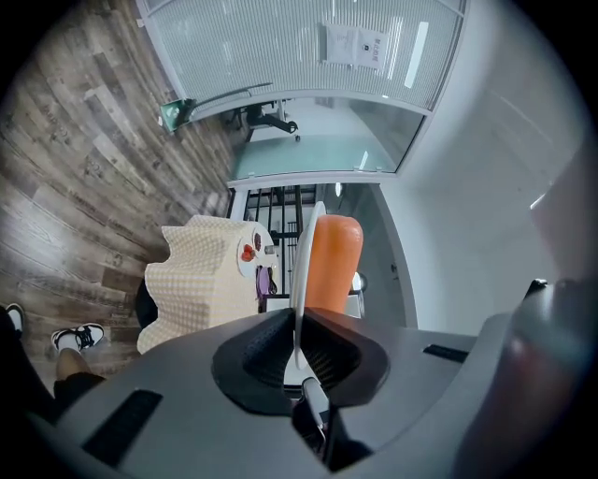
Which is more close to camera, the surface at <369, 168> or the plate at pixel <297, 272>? The plate at pixel <297, 272> sits closer.
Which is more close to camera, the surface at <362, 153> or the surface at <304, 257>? The surface at <304, 257> sits closer.
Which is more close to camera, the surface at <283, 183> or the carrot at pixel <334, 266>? The carrot at pixel <334, 266> sits closer.
